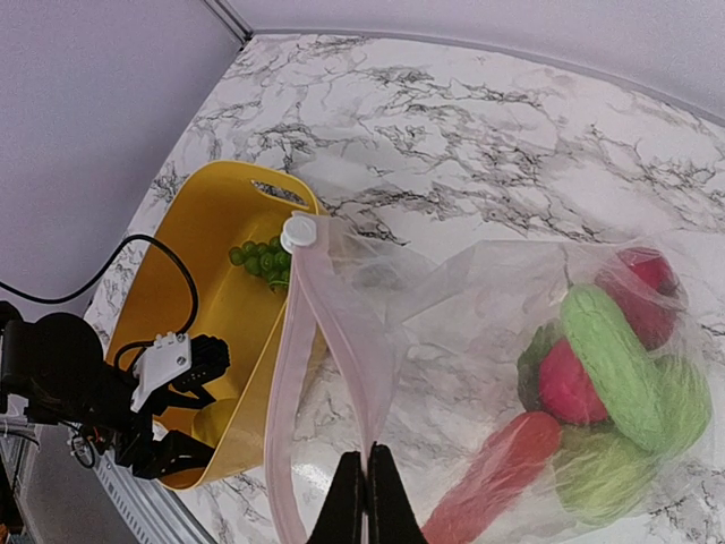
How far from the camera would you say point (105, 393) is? Roughly 26.1 centimeters
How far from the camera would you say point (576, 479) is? Roughly 23.9 centimeters
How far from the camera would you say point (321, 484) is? Roughly 35.2 centimeters
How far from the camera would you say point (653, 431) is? Roughly 20.0 centimeters
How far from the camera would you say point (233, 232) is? Roughly 47.4 centimeters
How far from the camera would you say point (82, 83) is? Roughly 52.1 centimeters
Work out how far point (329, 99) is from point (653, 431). Roughly 53.0 centimeters
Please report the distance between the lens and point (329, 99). Roughly 51.4 centimeters
